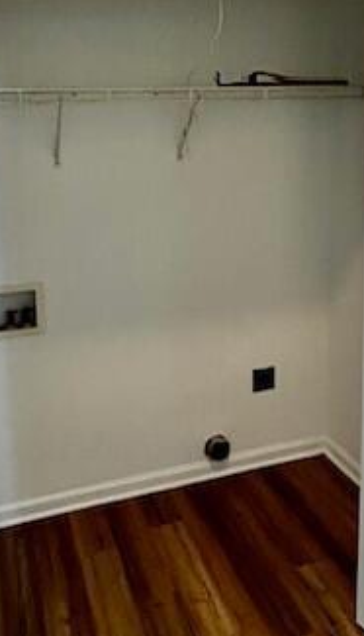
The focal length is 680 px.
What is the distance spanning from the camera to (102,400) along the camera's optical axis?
2896 millimetres

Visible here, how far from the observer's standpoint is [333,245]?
307cm

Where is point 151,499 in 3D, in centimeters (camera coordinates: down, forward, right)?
(78, 304, -13)

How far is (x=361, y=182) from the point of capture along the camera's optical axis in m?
2.84

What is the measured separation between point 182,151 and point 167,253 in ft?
1.40

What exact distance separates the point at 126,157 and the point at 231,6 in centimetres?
75

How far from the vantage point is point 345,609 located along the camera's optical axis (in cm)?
239

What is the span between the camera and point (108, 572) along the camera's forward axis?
2.61 m

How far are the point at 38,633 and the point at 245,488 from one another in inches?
43.7

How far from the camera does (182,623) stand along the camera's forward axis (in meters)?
2.36

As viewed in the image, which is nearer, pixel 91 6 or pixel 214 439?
pixel 91 6

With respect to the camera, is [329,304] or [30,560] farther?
[329,304]

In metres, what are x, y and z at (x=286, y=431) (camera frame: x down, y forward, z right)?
(0.53, 3.29, 0.50)

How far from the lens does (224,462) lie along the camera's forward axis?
10.5ft

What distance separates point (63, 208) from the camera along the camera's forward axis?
260 cm

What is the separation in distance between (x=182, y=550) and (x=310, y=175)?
164 cm

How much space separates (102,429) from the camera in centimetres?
294

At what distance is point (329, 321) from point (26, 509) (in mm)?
1568

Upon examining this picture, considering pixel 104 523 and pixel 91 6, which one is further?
pixel 104 523

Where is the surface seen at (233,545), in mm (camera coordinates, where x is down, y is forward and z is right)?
(870, 2741, 202)

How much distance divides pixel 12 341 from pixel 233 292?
96 cm
